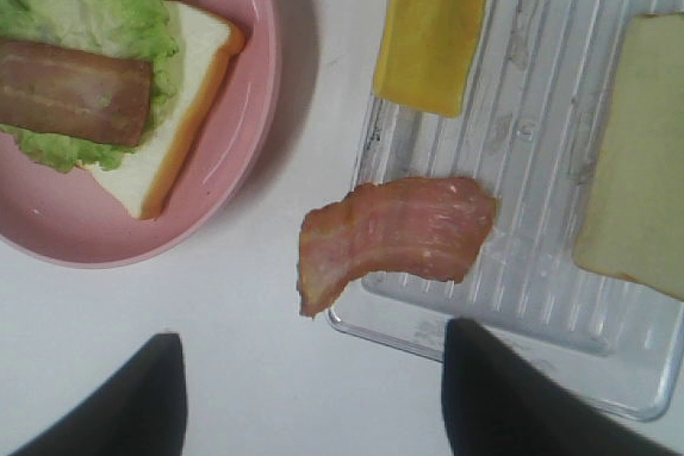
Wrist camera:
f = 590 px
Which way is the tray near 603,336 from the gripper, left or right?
right
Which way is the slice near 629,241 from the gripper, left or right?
right
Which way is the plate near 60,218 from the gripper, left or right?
left
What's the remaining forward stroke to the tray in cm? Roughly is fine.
about 13 cm
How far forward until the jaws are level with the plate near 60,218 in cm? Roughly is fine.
about 21 cm
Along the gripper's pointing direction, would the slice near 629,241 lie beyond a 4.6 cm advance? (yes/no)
yes
